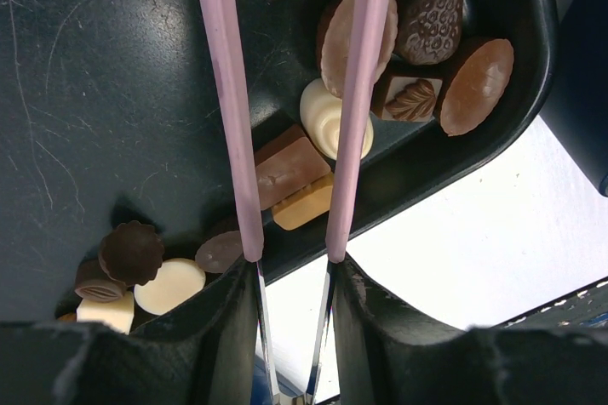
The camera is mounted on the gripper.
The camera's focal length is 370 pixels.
(1) For alignment with the chocolate at <133, 247>, what lateral step should the arm take?
1. 7.4 centimeters left 2. 7.4 centimeters right
Solution: 1
(2) Compute the lateral displacement of the dark tray at <80, 148> from the center of the fingertips.
1. 8.6 centimeters left 2. 8.6 centimeters right
Solution: 1
(3) How much more forward travel do the fingers need to be level with the chocolate at <133, 247>?
Solution: 1.1 centimeters
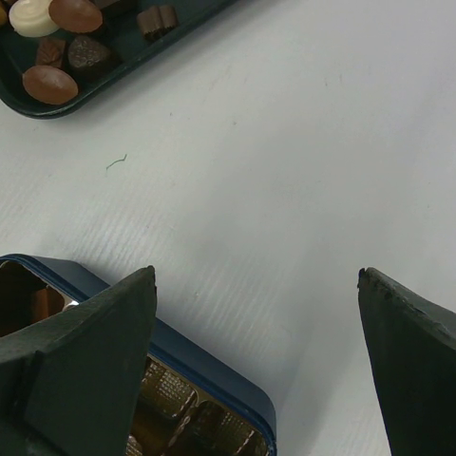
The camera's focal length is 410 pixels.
(4) For alignment with the tray at <3, 51>, what lateral step should the arm take?
1. 18.1 centimeters left 2. 18.1 centimeters right
Solution: 1
(5) How much more forward travel do the fingers need to be level with the tray at <3, 51>?
1. 6.8 centimeters 2. 4.0 centimeters 3. 11.6 centimeters 4. 19.9 centimeters
Solution: 4
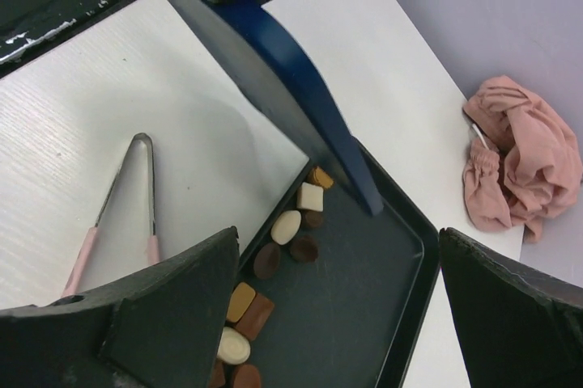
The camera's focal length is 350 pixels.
(6) For alignment with the chocolate at <248, 326>, what lateral step should the arm take?
1. 7.9 centimeters right 2. 7.9 centimeters left
Solution: 2
(7) How much more forward travel do the fingers need to be level with the chocolate at <248, 326>?
1. 3.7 centimeters 2. 6.4 centimeters 3. 2.1 centimeters 4. 11.1 centimeters
Solution: 3
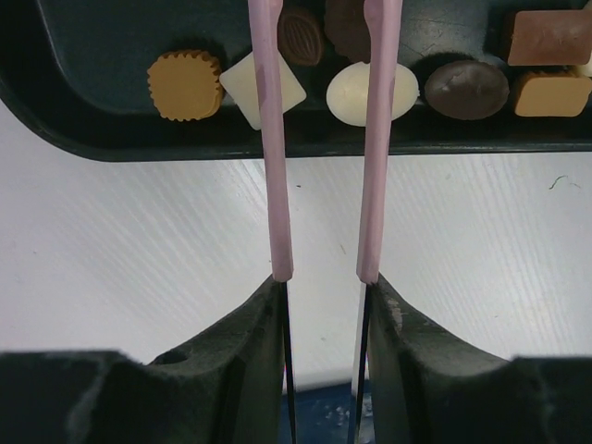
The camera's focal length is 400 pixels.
(8) For alignment with the white oval chocolate at <349, 88>, what lateral step should the arm take?
Solution: 1.0 centimeters right
(9) How much more forward travel do the fingers need to be level with the white oval chocolate at <349, 88>?
1. 6.9 centimeters 2. 21.0 centimeters 3. 12.0 centimeters 4. 4.0 centimeters
Solution: 1
